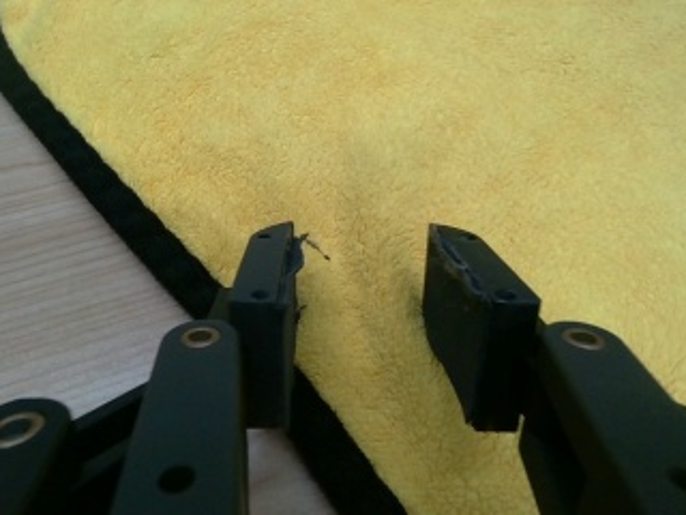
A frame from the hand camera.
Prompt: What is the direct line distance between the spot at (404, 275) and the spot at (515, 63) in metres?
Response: My estimate is 0.103 metres.

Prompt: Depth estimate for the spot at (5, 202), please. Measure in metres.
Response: About 0.122 metres from the camera.

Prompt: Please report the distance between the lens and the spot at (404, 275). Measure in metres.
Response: Its depth is about 0.105 metres.

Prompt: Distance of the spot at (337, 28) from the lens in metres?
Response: The depth is 0.162 metres.

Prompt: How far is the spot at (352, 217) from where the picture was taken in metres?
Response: The camera is 0.112 metres from the spot at (352, 217).

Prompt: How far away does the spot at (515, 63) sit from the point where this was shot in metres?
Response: Roughly 0.163 metres.

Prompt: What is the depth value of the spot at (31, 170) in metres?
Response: Approximately 0.128 metres.

